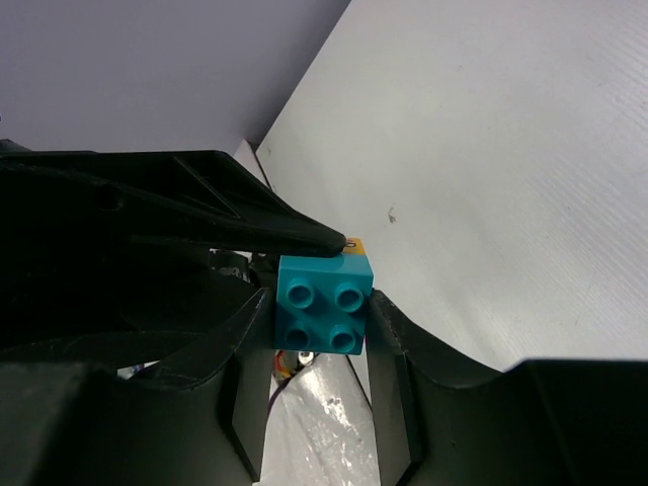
From the look of it, the point at (410, 432) is 0.07 m from the camera.
Between the point at (583, 230) and the point at (357, 198), the nearer to the camera turns out to be the point at (583, 230).
From the lens, the point at (135, 318) is about 0.15 m away.
